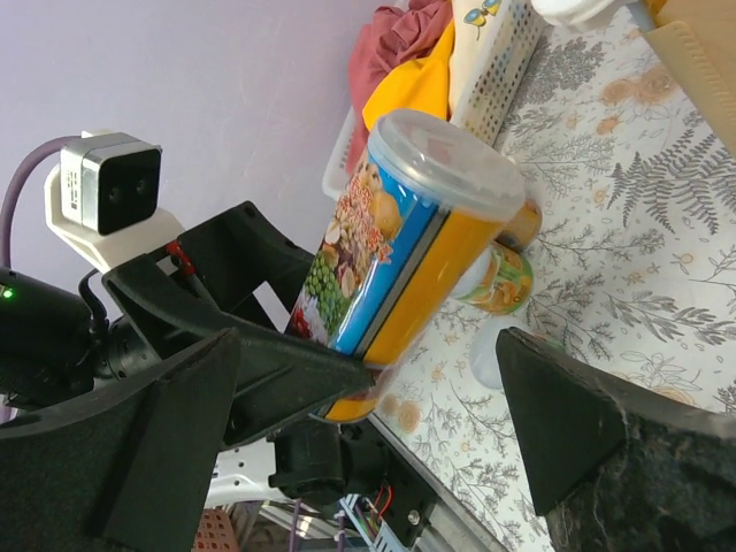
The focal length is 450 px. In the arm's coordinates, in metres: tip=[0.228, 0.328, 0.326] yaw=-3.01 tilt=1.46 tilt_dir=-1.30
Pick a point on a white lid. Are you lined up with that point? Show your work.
White lid: at (438, 160)
Where the gripper would land if it went straight down: (709, 443)
Gap right in the image ~ 0.035 m, after correcting for the viewing angle (in raw pixels, the point is left of the landing spot)
Gap up in the image ~ 0.054 m
Image right, in the arm's axes = (cos(yaw), sin(yaw)) = (cos(-3.01), sin(-3.01)) = (-0.991, -0.131)
Image up, in the arm's axes = (-sin(yaw), cos(yaw)) = (0.131, -0.991)
Move = gap right * image right + gap up * image up = 0.035 * (-0.991, -0.131) + 0.054 * (0.131, -0.991) = (-0.028, -0.058) m
Target = tip + move = (0.228, 0.328) + (-0.028, -0.058) = (0.200, 0.270) m
Length of the move = sqrt((-0.028)**2 + (-0.058)**2) = 0.064 m
Lined up (within 0.02 m)? 0.064 >= 0.02, so no
